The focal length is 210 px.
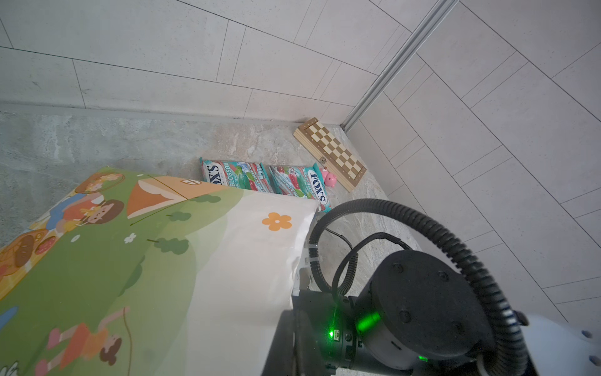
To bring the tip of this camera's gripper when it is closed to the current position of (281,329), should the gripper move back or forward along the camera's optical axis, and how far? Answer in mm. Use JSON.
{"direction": "back", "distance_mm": 19}

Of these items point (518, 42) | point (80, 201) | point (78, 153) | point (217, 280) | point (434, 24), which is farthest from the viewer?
point (434, 24)

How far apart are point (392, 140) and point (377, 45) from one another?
295 millimetres

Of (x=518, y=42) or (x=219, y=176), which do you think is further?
(x=518, y=42)

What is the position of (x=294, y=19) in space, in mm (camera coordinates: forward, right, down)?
(445, 7, -357)

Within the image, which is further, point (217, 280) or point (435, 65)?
point (435, 65)

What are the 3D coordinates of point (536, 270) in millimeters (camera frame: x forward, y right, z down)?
(552, 647, 173)

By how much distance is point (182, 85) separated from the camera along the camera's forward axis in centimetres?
44.7

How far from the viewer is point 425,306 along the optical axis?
123 millimetres

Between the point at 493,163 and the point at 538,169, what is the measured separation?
84mm

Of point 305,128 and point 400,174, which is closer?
point 305,128

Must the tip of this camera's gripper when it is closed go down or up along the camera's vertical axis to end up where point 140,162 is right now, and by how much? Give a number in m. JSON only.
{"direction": "up", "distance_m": 0.114}

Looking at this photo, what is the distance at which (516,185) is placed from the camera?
0.55 m

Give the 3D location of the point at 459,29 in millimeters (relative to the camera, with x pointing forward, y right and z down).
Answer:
(589, 473, -446)

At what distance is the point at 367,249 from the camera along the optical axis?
1.786 ft

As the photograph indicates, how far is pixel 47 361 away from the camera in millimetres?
106

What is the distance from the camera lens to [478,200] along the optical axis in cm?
61.7

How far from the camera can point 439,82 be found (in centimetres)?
64.2

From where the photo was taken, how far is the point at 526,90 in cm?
51.6

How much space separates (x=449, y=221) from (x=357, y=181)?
1.111 feet

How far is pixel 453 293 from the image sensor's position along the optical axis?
0.404 ft

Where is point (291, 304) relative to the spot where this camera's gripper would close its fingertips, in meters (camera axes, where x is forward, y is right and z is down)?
(0.018, 0.001, 0.001)

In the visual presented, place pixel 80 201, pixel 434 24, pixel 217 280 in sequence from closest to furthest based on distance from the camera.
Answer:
pixel 217 280 → pixel 80 201 → pixel 434 24

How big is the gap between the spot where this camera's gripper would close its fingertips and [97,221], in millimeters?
176

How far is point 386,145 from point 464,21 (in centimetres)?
36.1

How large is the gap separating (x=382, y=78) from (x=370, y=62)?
0.11 meters

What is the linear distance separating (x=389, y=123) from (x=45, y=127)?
0.88 m
